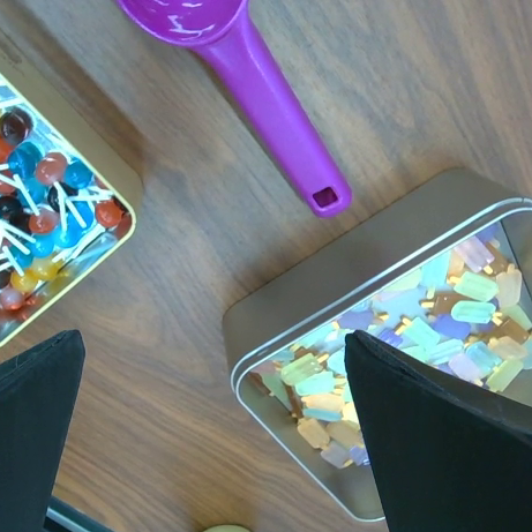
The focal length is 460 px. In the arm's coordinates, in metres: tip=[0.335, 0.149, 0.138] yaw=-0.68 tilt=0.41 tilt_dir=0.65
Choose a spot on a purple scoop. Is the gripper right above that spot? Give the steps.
Purple scoop: at (218, 29)
Where the gripper would land: (190, 214)
Offset right in the picture ≈ 0.010 m
Offset up in the picture ≈ 0.092 m
Picture right, in the arm's axes = (cos(yaw), sin(yaw)) = (cos(-0.68), sin(-0.68)) = (0.778, -0.629)
Picture up, in the arm's axes = (-sin(yaw), cos(yaw)) = (0.629, 0.778)
Move = offset right × picture right + offset up × picture up = 0.010 × (0.778, -0.629) + 0.092 × (0.629, 0.778) = (0.066, 0.065) m
New position = tip + move = (0.335, 0.149) + (0.066, 0.065) = (0.401, 0.214) m
Distance to move = √(0.066² + 0.065²) = 0.093 m
Lined up (within 0.02 m)? 0.093 ≥ 0.02, so no
